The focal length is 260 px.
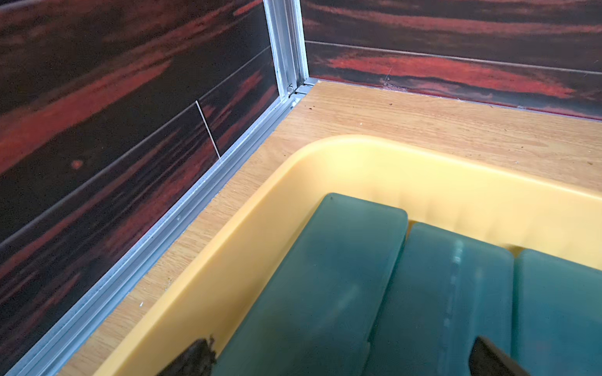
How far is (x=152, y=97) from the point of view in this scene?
0.954 feet

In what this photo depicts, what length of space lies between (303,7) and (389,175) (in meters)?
0.308

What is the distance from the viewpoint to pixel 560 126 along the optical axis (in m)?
0.289

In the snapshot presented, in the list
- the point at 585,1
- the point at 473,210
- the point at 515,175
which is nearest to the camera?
the point at 515,175

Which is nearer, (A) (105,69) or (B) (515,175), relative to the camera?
(B) (515,175)

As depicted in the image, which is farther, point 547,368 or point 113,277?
point 113,277

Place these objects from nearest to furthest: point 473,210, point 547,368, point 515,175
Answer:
point 547,368
point 515,175
point 473,210

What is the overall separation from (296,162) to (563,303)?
18.4 cm

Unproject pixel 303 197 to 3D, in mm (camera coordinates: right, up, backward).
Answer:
(4, -7, -195)

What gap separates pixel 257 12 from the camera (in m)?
0.377

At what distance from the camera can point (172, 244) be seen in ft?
0.867

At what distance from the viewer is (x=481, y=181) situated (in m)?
0.162

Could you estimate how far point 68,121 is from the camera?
0.236 metres

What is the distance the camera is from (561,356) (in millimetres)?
117

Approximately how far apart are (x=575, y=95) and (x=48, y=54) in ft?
1.709

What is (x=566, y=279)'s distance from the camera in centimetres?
14.2

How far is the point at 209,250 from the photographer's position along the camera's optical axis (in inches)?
5.54

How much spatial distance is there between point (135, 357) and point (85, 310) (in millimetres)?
180

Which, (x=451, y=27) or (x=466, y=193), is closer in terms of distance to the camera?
(x=466, y=193)

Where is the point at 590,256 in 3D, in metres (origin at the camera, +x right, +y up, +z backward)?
(0.187, -0.041, -0.144)

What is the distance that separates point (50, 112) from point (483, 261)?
1.087 ft

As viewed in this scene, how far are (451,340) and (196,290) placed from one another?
0.138 meters

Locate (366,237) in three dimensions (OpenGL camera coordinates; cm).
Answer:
(4.8, -3.4, -18.1)
